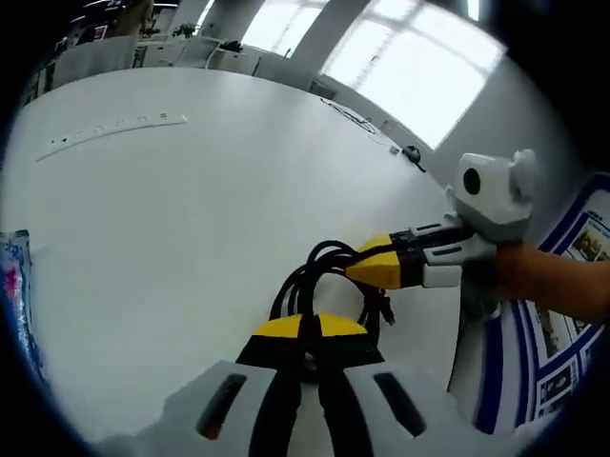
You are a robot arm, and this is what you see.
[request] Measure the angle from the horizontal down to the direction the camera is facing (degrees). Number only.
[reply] 40
